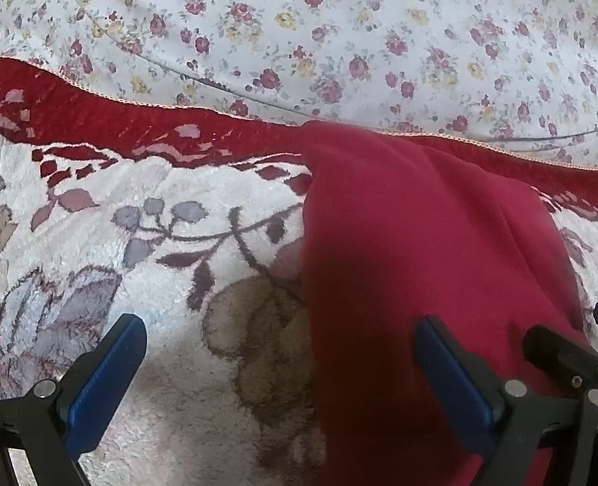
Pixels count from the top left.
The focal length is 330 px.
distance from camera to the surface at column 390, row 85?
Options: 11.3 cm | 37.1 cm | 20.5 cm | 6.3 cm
37.1 cm
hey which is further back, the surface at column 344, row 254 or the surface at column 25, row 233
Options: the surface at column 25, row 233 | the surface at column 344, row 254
the surface at column 25, row 233
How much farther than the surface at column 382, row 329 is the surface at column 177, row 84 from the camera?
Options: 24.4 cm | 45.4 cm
24.4 cm
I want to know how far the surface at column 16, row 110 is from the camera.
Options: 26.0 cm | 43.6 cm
26.0 cm
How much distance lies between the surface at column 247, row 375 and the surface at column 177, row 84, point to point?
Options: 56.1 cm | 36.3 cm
36.3 cm
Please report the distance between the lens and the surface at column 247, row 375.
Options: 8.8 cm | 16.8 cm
16.8 cm
